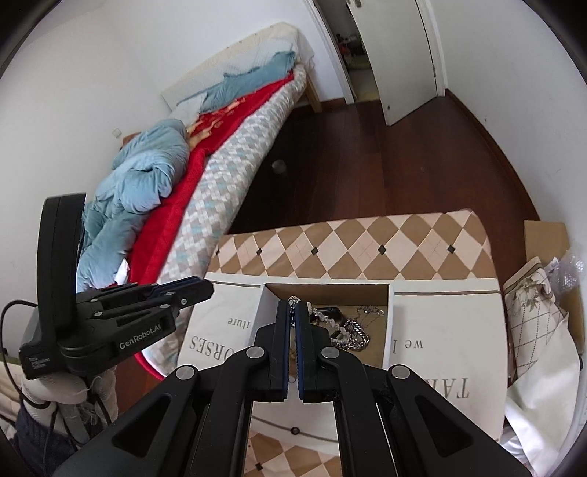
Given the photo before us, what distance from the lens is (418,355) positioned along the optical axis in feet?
0.808

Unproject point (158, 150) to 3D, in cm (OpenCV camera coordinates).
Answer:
(-50.9, -37.8, 69.3)

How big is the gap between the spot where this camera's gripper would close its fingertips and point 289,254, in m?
0.304

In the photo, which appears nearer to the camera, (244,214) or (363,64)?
(244,214)

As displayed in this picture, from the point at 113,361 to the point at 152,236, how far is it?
0.644 meters

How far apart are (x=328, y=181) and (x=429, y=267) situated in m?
0.988

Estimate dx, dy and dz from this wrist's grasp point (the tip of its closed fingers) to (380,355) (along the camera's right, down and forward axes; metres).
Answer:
(0.120, 0.108, 0.139)

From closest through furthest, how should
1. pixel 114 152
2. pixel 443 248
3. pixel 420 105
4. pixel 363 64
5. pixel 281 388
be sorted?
pixel 281 388, pixel 443 248, pixel 420 105, pixel 114 152, pixel 363 64

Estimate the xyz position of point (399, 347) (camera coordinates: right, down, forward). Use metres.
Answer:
(0.148, 0.134, 0.265)

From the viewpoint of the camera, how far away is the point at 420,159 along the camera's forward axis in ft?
3.394

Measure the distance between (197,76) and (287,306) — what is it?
243.7 centimetres

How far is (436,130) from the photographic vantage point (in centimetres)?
111.5

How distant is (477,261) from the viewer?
10.68 inches

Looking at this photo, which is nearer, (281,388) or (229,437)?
(229,437)

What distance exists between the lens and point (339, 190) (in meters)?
1.134

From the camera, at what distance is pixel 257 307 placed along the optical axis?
12.12 inches

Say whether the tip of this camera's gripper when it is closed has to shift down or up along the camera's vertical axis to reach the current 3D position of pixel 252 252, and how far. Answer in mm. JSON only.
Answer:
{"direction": "up", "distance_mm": 29}

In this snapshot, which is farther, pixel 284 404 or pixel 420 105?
pixel 420 105

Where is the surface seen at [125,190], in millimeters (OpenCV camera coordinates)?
(-624, -221, 661)

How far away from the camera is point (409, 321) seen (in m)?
0.278

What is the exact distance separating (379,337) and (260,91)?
59.90 inches

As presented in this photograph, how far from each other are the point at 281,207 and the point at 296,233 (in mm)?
817

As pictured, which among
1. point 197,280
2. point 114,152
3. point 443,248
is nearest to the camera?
point 197,280

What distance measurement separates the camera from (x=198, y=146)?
98.2cm

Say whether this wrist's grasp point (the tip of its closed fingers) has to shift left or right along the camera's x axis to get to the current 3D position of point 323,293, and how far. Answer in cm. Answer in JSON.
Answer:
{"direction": "right", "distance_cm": 4.3}

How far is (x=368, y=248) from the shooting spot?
1.212 feet

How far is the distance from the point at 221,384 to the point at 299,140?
5.890 feet
